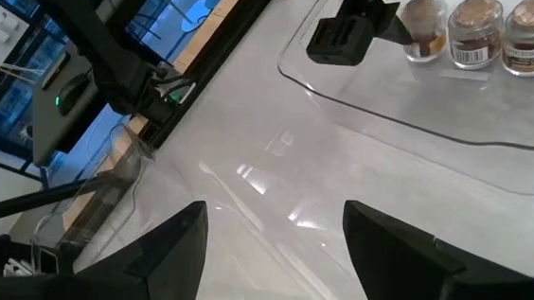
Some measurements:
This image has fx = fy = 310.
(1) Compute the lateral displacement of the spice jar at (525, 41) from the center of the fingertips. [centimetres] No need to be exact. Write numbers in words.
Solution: twenty-one centimetres right
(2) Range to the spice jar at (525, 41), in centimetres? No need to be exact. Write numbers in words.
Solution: twenty-four centimetres
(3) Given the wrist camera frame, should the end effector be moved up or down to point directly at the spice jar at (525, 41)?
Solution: up
